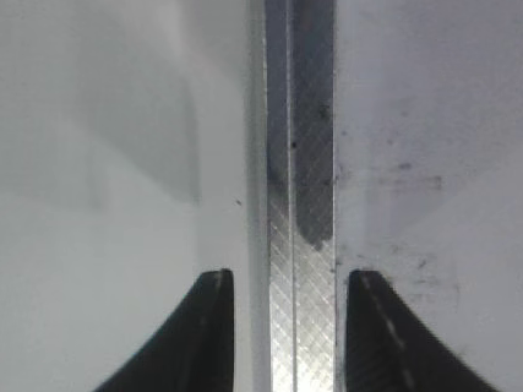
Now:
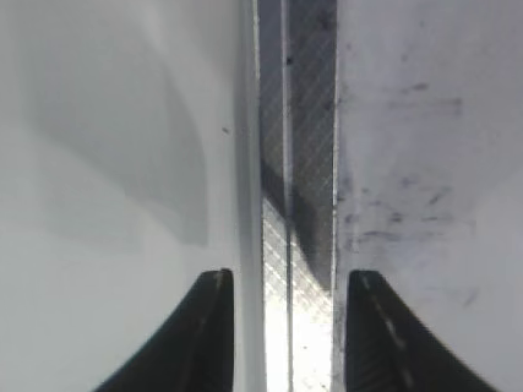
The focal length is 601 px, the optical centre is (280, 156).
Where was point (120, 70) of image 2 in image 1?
[151, 152]
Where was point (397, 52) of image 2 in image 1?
[385, 137]
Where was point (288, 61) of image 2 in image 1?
[293, 145]
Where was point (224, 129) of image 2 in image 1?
[238, 201]
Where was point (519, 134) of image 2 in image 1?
[495, 207]
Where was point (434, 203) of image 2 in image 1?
[422, 268]
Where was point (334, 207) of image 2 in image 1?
[334, 271]
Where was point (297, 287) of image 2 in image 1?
[301, 343]
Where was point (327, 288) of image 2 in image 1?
[328, 344]
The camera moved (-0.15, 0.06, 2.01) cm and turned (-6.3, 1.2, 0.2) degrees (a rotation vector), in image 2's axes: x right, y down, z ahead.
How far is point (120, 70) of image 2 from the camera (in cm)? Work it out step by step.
Match in image 1: (151, 152)
Lens distortion: small
Corrected for the turn = (151, 152) rotated by (6.3, -1.2, -0.2) degrees = (137, 86)
Parallax in x = 137 - 120 = 17 px
Pixels from centre = 137 - 280 = -143 px
Depth = (focal length * move right - pixels from centre * move ahead) / parallax = (601 * (-0.15) - (-143) * 2.01) / 17 = (-90.15 - (-287.43)) / 17 = 197.28 / 17 = 11.6 cm
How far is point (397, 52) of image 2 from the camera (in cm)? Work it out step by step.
Match in image 1: (385, 137)
Lens distortion: small
Corrected for the turn = (385, 137) rotated by (6.3, -1.2, -0.2) degrees = (373, 70)
Parallax in x = 373 - 397 = -24 px
Pixels from centre = 373 - 280 = 93 px
Depth = (focal length * move right - pixels from centre * move ahead) / parallax = (601 * (-0.15) - 93 * 2.01) / (-24) = (-90.15 - 186.93) / (-24) = -277.08 / (-24) = 11.5 cm
